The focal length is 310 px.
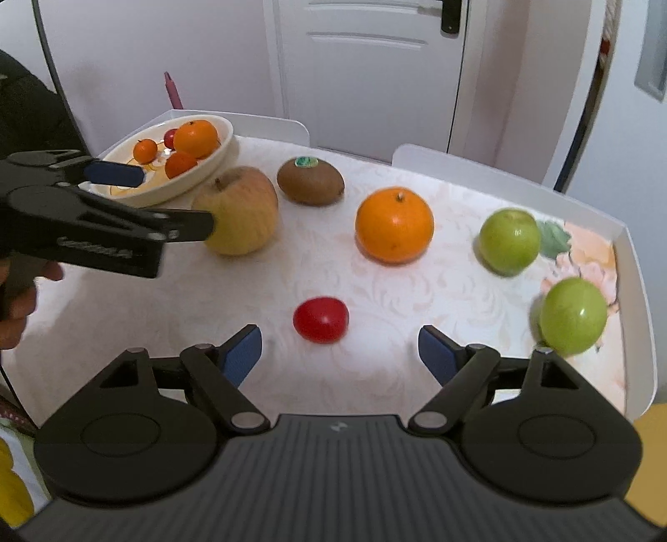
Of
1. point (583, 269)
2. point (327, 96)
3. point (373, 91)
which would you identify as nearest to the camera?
point (583, 269)

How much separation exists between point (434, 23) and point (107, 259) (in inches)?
45.43

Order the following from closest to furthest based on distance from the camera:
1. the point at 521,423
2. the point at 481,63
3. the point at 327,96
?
the point at 521,423
the point at 481,63
the point at 327,96

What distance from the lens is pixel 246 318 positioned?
21.2 centimetres

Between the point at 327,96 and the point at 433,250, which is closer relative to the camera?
the point at 433,250

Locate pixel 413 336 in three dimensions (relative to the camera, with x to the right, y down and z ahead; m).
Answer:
(0.051, 0.054, 0.201)

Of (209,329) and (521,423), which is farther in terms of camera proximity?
(209,329)

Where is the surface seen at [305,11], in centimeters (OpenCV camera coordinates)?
(-12.7, -98.8, 95.7)

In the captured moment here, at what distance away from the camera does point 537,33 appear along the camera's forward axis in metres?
0.432

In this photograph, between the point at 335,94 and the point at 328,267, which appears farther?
the point at 335,94

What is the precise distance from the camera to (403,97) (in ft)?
3.545

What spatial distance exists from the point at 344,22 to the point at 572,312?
1.226 meters

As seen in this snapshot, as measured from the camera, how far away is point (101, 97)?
0.602m

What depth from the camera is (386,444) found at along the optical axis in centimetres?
4.8

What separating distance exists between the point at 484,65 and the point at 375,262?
101.3 centimetres

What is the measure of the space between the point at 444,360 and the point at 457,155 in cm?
121.3

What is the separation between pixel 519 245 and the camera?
0.205 m

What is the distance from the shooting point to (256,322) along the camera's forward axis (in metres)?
0.210

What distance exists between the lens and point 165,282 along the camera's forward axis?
0.232 metres

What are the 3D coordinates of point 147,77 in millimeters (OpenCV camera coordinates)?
(-592, -560, 716)

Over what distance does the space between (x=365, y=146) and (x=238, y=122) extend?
1.035 meters

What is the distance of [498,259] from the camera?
0.720 feet

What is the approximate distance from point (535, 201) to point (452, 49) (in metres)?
0.906
